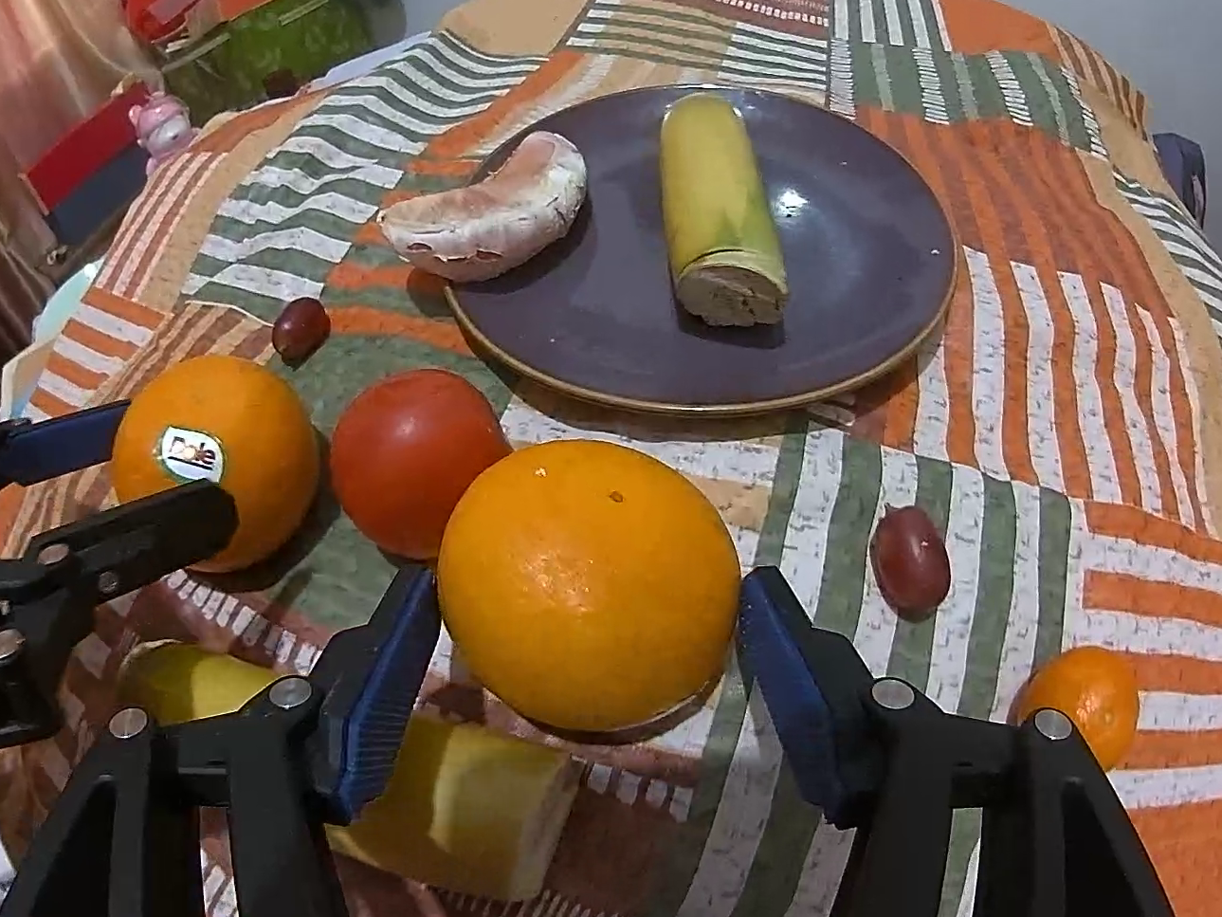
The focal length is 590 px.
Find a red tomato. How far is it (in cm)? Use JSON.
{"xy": [416, 462], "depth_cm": 13.0}
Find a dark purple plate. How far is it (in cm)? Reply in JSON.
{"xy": [866, 263], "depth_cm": 18.9}
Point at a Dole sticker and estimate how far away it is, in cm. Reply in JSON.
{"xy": [216, 462], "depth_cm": 12.8}
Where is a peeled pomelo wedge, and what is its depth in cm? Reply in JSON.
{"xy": [487, 220], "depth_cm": 18.8}
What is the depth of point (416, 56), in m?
0.330
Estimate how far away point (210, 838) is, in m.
0.100
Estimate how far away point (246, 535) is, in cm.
13.5
